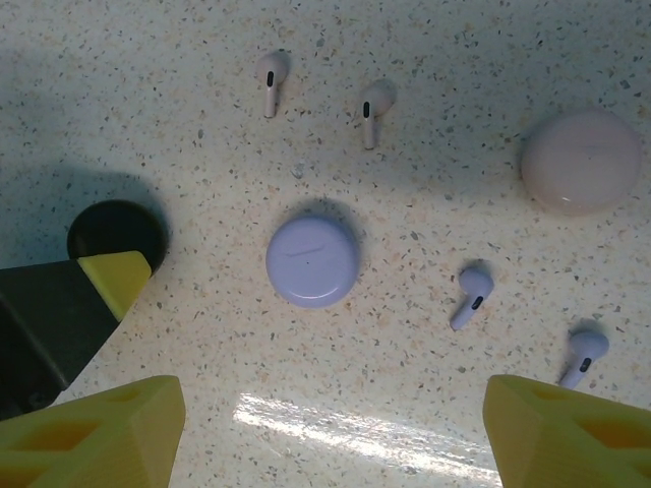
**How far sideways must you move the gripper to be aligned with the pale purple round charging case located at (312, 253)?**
0.9 cm to the left

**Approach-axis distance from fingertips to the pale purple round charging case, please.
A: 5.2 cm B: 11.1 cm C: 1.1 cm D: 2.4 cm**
B

